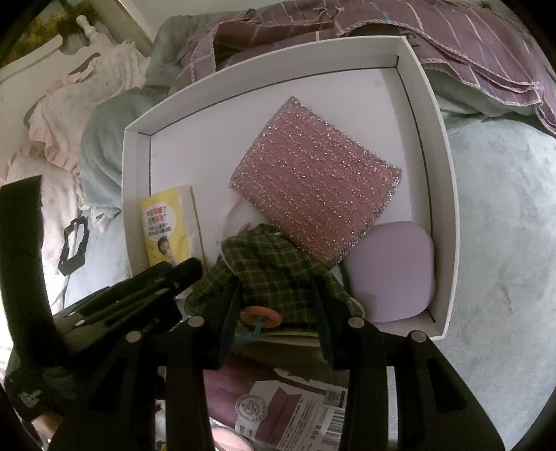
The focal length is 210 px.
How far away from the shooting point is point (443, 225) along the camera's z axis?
99 mm

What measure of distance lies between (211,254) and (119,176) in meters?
0.18

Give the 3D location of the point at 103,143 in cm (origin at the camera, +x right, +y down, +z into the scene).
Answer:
(-24.2, -11.9, 20.7)

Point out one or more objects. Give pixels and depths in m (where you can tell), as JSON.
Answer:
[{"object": "labelled package", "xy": [295, 413]}, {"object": "purple striped quilt", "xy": [479, 45]}, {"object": "shallow white box", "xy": [441, 146], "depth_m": 0.086}, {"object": "bunched green plaid cloth", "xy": [274, 267], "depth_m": 0.120}]

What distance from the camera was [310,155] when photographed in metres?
0.13

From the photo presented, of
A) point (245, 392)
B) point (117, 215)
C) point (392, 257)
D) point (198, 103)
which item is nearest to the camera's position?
point (245, 392)

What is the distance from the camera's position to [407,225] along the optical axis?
0.11 metres

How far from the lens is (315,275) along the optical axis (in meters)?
0.12

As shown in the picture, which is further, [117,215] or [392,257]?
[117,215]

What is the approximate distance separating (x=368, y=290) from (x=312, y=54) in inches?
6.43

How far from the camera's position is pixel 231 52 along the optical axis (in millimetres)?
161

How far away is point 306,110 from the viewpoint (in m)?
0.13

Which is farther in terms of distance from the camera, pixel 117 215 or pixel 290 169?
pixel 117 215

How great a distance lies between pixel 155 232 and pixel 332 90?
0.631ft

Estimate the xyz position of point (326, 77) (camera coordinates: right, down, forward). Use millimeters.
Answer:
(39, -117, 131)

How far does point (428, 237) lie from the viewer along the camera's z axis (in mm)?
107

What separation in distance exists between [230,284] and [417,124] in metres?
0.16

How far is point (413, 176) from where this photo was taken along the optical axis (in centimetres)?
11.9
